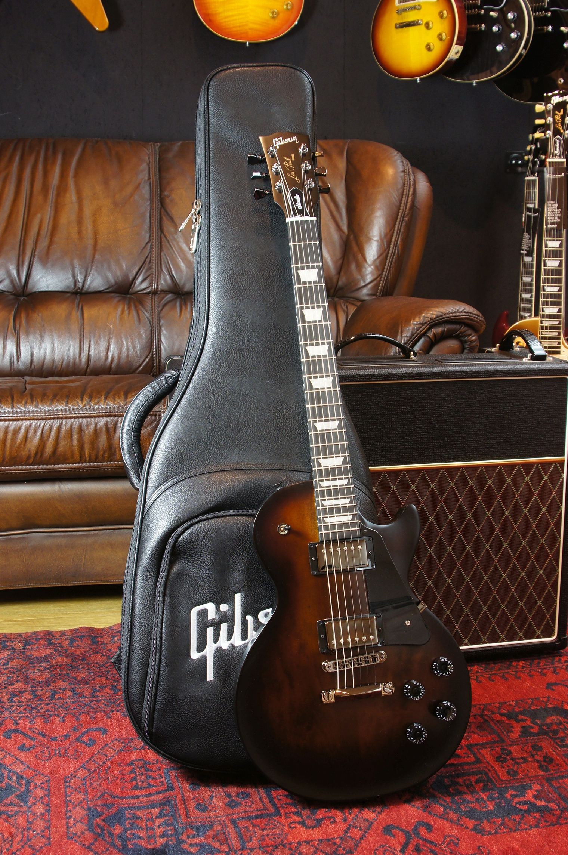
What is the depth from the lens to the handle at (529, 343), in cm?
197.1
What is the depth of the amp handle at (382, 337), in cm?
187.8
